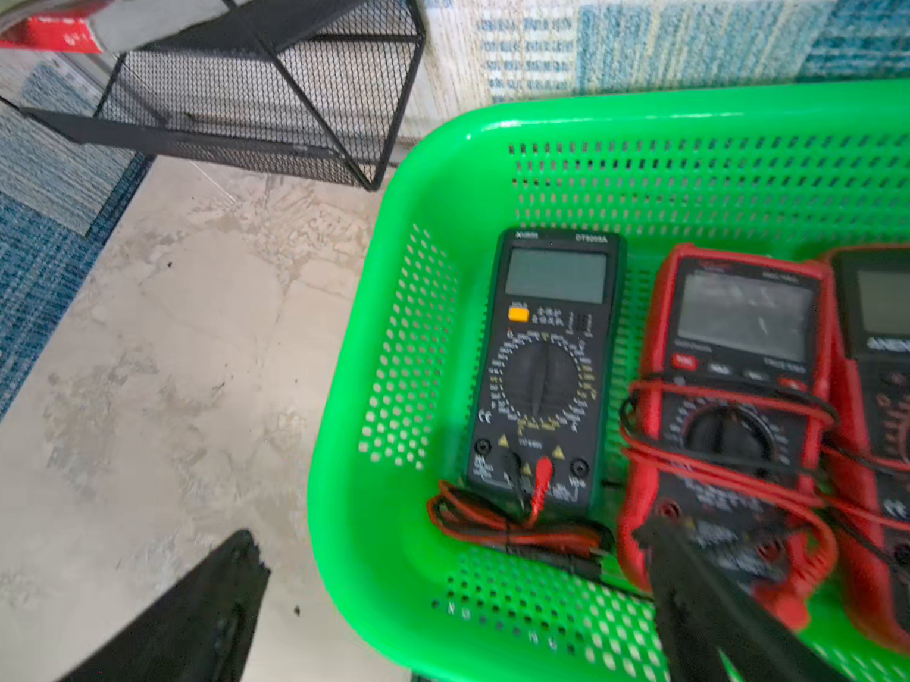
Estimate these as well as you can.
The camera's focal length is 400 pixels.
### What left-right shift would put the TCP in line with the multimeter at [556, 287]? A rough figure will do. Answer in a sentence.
The arm's lateral step to align the jaws with the multimeter at [556, 287] is 3 inches right.

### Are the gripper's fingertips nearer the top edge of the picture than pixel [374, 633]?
Yes.

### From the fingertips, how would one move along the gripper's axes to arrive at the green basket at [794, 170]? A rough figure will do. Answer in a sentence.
The three-part move needed to put the fingertips on the green basket at [794, 170] is 7 inches right, 2 inches up and 7 inches forward.

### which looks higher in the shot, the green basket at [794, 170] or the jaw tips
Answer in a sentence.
In the shot, the green basket at [794, 170] appears higher than the jaw tips.

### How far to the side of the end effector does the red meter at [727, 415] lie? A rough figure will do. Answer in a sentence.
Measured left/right from the fingertips, the red meter at [727, 415] sits 5 inches right.

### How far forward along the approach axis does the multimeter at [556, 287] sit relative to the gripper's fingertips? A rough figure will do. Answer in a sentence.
To be level with the multimeter at [556, 287], the gripper must still advance 7 inches.

